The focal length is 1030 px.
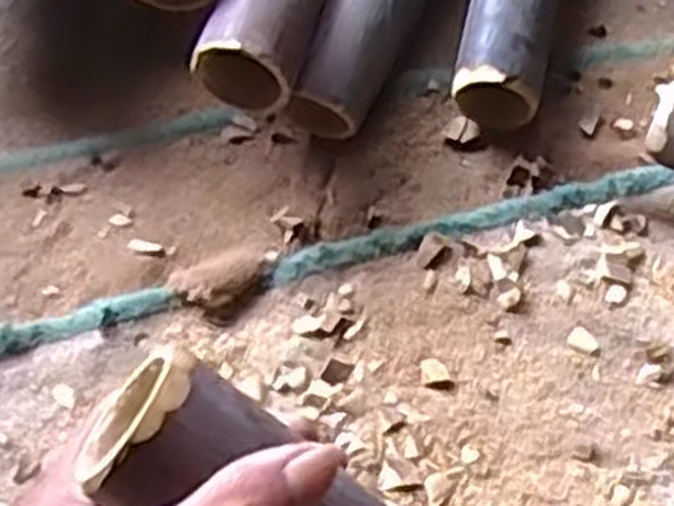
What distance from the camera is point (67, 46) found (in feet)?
2.34

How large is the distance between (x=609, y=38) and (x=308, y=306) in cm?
26.9

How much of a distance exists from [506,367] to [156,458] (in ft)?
0.93

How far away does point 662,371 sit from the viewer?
57.8 cm

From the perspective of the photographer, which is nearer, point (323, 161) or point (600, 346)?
point (600, 346)

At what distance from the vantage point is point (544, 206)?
0.63 metres

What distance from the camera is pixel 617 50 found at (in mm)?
665

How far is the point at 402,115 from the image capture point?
2.162ft

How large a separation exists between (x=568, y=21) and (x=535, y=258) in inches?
6.78

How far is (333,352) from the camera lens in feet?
2.00

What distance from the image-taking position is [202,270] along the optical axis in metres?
0.64

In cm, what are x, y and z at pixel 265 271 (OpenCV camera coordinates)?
(-3.9, 1.0, 63.3)

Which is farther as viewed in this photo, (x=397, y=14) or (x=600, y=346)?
(x=397, y=14)

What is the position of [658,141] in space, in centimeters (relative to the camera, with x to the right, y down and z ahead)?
(19.4, -6.7, 59.9)

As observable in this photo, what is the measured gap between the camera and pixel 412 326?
0.61 metres

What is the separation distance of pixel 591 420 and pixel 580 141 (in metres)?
0.18

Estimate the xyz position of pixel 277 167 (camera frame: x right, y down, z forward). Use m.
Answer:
(-0.035, -0.054, 0.666)

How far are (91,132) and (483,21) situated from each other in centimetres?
26.0

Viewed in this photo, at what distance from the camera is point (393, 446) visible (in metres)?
0.59

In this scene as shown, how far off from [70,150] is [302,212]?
0.15 metres
